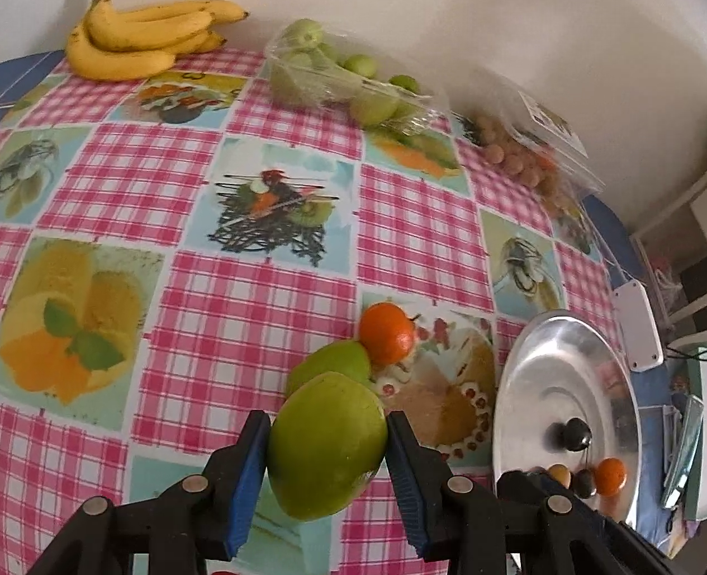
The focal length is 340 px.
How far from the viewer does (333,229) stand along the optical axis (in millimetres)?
249

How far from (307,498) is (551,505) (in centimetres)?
7.3

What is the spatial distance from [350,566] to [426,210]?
0.904 ft

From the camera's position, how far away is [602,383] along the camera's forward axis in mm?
273

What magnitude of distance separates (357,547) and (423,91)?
1.367 feet

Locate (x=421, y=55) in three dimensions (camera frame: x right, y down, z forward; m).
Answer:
(0.094, -0.305, 0.368)

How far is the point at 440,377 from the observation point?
8.77 inches

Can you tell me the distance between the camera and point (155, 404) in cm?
15.4

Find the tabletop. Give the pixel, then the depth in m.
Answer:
(138,175), 0.215 m

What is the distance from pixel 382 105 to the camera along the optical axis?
0.297 metres

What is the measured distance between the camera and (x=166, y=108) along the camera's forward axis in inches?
10.07

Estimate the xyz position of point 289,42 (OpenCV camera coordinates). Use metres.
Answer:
(-0.058, -0.257, 0.287)

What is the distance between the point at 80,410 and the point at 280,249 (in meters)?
0.162

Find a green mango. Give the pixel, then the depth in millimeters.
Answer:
(328, 444), 92 millimeters

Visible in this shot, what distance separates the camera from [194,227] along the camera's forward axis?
0.211m

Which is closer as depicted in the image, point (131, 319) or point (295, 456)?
point (295, 456)

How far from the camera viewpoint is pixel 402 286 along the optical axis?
24.5 centimetres

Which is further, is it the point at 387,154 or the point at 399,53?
the point at 399,53

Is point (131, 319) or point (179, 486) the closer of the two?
point (179, 486)
